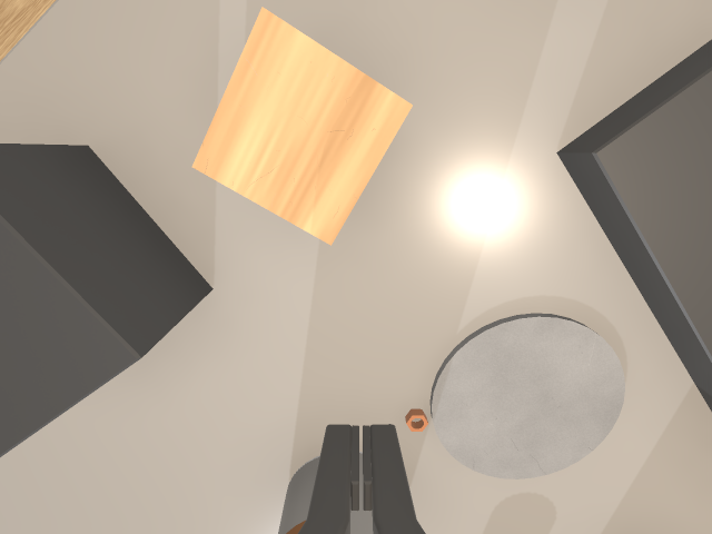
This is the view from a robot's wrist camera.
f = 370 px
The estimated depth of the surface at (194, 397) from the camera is 19 cm.
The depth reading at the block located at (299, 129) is 10 cm.
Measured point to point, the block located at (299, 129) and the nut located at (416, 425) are 15 cm apart.
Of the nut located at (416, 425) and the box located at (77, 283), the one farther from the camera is the nut.
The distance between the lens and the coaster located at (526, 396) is 18 cm.
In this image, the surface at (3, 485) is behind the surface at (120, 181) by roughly 5 cm.
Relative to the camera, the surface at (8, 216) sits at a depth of 10 cm.
